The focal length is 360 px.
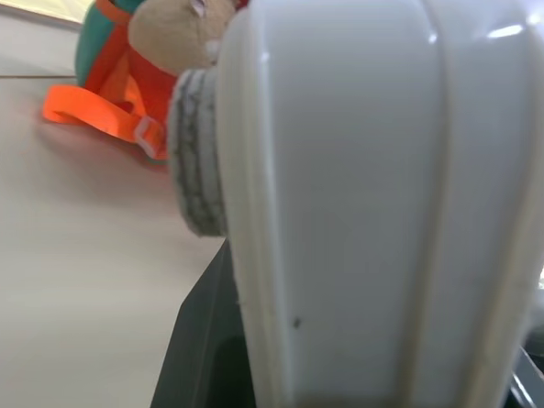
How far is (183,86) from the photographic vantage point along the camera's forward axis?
0.183 ft

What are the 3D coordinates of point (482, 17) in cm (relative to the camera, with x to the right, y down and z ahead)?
(2.9, -2.5, 4.8)

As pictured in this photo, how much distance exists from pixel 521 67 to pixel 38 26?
1.435 feet

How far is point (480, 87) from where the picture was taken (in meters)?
0.046

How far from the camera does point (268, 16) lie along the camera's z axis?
0.052 meters

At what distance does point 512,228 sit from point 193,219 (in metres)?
0.047

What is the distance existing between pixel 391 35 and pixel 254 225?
33mm

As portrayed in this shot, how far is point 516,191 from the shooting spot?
0.159ft

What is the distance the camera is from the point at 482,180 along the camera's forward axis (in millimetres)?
48

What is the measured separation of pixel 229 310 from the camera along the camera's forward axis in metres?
0.063

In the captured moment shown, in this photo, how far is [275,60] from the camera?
0.050 metres

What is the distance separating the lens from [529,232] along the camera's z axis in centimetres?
4.9

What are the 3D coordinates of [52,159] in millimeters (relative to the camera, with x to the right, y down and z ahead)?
(-171, -35, 280)

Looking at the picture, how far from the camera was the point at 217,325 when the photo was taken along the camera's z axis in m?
0.062

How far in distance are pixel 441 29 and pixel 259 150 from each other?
3.0 cm

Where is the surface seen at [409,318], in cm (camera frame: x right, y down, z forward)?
(2.1, 1.8, 5.5)
